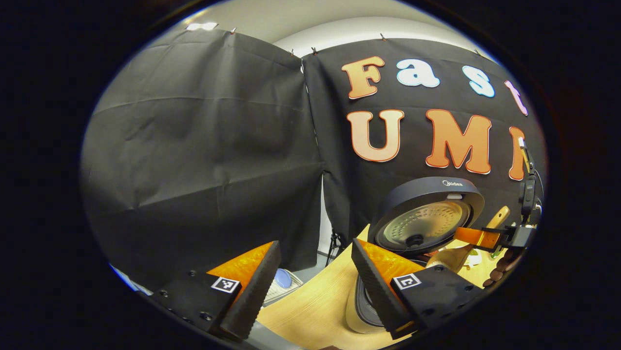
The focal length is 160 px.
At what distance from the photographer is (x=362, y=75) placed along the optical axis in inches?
29.02

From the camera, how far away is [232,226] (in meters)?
0.573

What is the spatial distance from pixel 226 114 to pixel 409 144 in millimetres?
850

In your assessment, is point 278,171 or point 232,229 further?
point 278,171

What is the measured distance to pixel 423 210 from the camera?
0.704 ft

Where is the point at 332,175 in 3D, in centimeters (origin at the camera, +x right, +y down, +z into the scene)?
(15.7, 0.8, 109.3)

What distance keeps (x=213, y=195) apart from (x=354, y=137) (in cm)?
83.0

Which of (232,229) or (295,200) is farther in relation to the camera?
(295,200)

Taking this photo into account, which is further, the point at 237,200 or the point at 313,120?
the point at 313,120

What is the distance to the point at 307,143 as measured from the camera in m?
0.990

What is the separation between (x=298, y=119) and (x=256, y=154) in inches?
16.30

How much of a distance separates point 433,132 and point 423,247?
0.592 m

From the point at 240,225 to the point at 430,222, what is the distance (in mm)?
685

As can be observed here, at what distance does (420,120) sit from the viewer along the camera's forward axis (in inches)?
22.74

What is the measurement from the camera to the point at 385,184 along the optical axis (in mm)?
815

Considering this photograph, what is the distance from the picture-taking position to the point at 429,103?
511 millimetres

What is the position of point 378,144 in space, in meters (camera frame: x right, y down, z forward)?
(0.382, -0.196, 0.796)

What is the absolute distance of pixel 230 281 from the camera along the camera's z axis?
61mm

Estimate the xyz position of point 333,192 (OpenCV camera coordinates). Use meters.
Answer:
(0.168, 0.141, 1.114)

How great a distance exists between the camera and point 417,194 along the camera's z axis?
7.16 inches

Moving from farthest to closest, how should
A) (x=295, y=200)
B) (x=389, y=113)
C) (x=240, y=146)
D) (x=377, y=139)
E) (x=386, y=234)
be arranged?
(x=295, y=200) > (x=377, y=139) > (x=389, y=113) > (x=240, y=146) > (x=386, y=234)

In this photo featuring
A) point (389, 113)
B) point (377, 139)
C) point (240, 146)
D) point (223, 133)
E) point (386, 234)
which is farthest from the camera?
point (377, 139)

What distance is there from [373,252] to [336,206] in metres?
1.049
